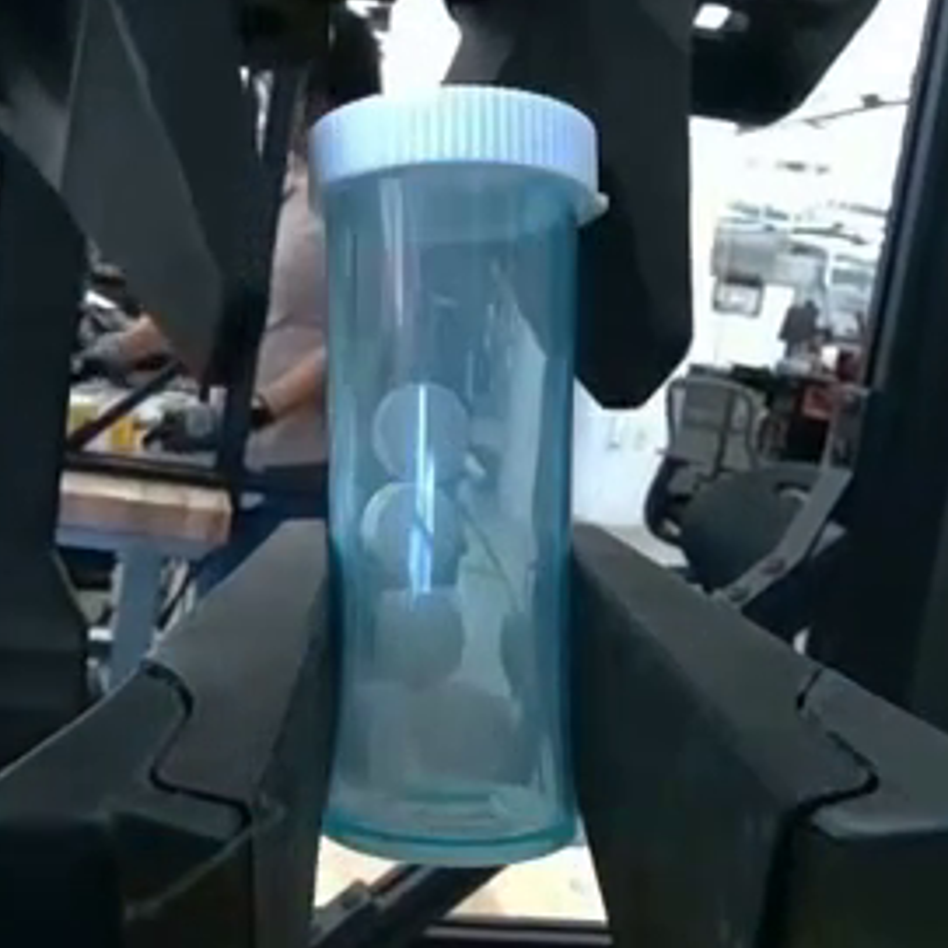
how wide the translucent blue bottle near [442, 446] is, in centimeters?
2.1 cm
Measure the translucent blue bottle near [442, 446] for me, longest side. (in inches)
2.6 in
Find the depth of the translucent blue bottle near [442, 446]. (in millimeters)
97 mm
